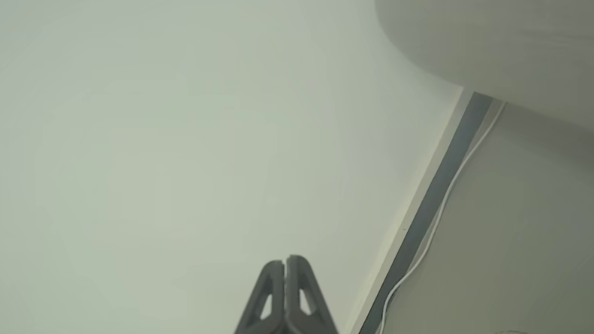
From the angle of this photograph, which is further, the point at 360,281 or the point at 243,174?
the point at 360,281

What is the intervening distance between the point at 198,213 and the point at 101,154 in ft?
0.619

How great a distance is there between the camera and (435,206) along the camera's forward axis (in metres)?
0.759

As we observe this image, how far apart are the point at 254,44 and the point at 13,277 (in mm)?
592

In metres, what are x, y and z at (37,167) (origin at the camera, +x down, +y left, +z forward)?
(-0.001, 0.411, 0.563)

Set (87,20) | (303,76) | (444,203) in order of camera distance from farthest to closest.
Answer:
(444,203)
(303,76)
(87,20)

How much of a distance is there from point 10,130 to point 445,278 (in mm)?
773

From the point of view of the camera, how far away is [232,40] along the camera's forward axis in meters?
0.563

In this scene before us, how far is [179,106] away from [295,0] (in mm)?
233

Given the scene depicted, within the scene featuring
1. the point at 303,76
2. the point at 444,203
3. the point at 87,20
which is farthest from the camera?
the point at 444,203

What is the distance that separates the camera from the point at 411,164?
0.727 metres

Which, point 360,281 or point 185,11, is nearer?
point 185,11

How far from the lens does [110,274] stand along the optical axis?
666 millimetres

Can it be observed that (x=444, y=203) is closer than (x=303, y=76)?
No

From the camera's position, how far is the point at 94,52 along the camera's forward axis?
0.524 metres

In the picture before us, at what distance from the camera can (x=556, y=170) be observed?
52.1cm

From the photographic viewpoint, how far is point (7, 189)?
0.563m

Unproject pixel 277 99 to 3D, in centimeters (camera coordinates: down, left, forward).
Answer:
(-10.8, 3.4, 61.4)

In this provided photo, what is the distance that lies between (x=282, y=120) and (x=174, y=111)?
0.174m

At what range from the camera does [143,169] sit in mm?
605

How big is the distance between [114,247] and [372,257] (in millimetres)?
522

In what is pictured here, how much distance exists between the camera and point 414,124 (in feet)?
2.273

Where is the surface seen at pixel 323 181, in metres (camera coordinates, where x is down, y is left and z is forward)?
(0.028, -0.047, 0.694)
